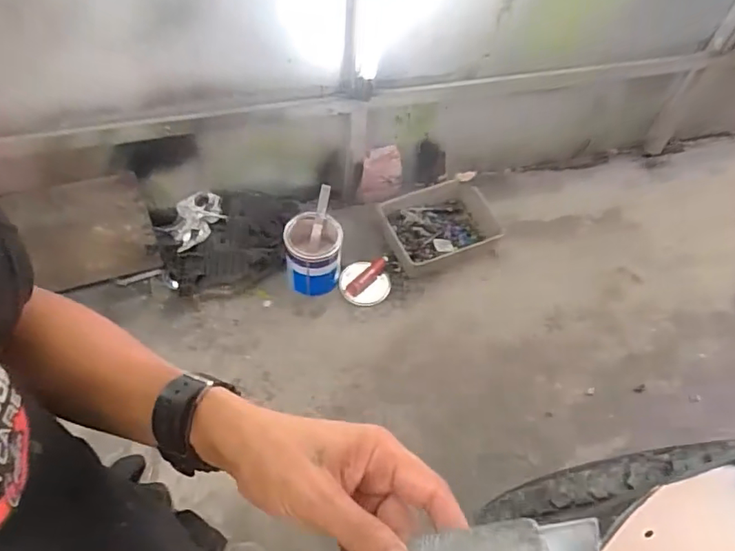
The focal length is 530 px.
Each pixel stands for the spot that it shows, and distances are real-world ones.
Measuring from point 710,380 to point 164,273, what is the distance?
1788 mm

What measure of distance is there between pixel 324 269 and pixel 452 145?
834 mm

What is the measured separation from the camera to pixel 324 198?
1.733 metres

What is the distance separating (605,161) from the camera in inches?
92.14

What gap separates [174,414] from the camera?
0.333 m

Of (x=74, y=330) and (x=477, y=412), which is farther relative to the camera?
(x=477, y=412)

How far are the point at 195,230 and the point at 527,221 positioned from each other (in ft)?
4.030

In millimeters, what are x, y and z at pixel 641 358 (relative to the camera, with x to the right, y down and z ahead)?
(881, 267, 1694)

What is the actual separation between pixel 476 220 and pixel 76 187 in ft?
4.651

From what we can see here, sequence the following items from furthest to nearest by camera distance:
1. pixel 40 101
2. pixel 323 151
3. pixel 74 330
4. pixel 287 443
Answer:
pixel 323 151
pixel 40 101
pixel 74 330
pixel 287 443

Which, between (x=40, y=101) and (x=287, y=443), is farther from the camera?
(x=40, y=101)

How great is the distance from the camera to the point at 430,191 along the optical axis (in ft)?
6.831

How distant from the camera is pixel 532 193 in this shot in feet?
7.112

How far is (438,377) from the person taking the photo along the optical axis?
1.706 meters

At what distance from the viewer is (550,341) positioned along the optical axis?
1.729 m

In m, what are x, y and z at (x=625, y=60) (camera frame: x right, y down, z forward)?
(0.896, -0.746, 1.834)

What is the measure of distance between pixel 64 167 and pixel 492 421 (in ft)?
5.184

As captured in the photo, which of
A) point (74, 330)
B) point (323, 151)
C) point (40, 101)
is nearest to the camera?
point (74, 330)

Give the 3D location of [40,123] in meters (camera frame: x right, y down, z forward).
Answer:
(-0.928, -0.431, 1.497)

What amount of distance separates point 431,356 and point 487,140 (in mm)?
902

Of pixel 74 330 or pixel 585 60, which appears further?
pixel 585 60

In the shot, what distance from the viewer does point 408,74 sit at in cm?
193.1

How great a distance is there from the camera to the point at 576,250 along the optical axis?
1962mm
